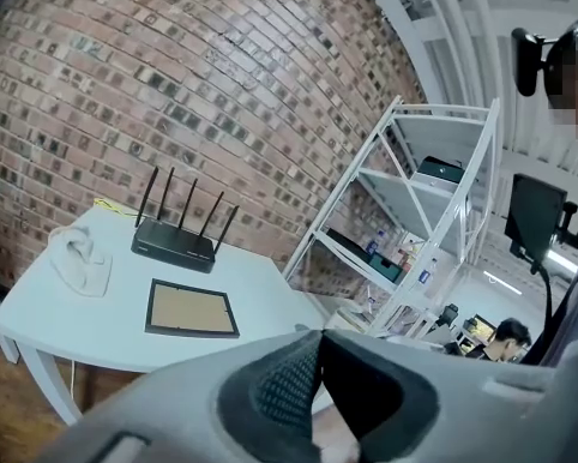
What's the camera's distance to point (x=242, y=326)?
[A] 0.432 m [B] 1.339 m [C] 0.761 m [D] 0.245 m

[A]

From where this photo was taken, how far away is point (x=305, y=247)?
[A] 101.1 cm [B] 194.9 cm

[A]

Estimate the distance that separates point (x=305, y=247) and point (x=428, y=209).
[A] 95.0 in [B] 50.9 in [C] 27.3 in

[C]

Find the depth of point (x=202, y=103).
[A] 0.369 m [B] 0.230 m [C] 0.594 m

[C]

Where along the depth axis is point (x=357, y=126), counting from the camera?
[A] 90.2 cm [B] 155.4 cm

[A]

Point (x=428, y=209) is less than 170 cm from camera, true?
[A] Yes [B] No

[A]

